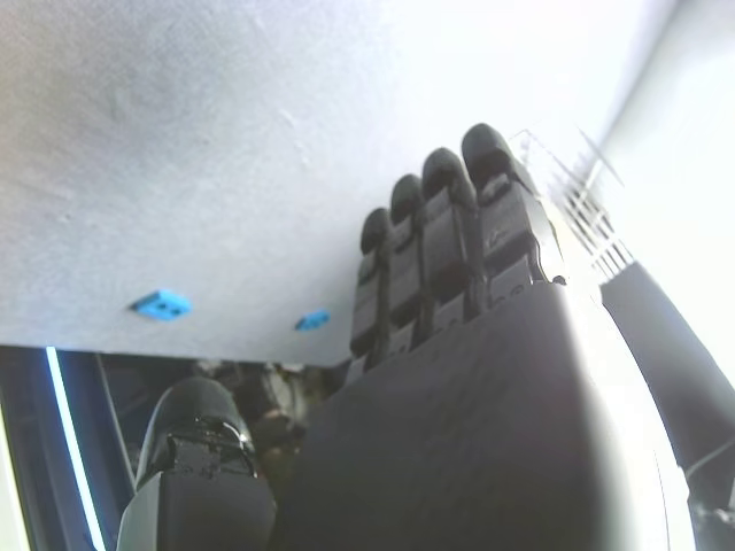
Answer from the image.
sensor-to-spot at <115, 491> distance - 48.7 cm
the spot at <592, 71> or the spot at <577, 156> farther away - The spot at <577, 156>
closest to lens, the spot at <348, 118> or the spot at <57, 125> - The spot at <57, 125>
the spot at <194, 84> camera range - 18.2 cm
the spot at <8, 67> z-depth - 13.9 cm
